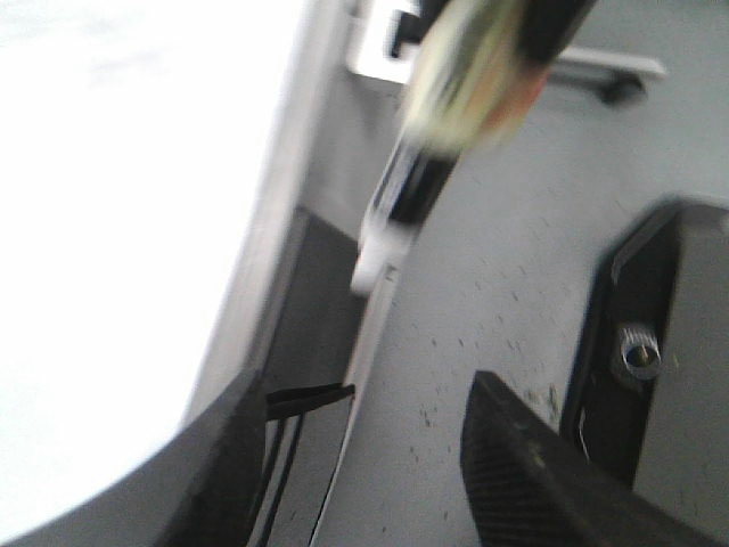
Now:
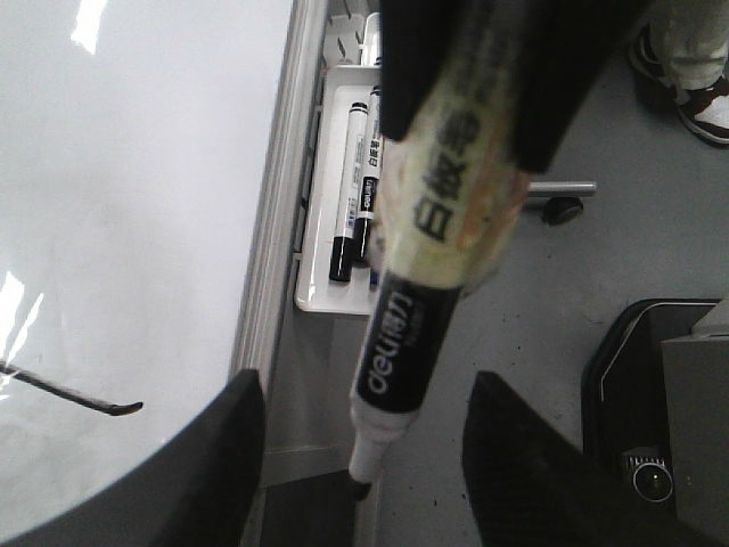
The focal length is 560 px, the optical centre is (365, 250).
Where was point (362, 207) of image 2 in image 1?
out of view
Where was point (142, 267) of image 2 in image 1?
out of view
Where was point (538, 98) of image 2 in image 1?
moved
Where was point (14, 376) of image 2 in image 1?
out of view
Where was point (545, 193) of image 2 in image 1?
[610, 69]
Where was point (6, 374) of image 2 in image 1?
out of view
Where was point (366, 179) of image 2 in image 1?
out of view
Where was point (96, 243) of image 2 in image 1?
out of view
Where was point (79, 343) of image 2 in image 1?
out of view
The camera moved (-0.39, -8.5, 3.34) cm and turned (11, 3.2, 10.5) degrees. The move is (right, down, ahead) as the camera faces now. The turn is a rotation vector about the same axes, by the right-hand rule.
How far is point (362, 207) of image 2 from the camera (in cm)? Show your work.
Same point in image 1: out of view, so can't triangulate
Depth ~ 41.5 cm
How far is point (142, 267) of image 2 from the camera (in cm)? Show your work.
Same point in image 1: out of view, so can't triangulate
Depth ~ 22.0 cm
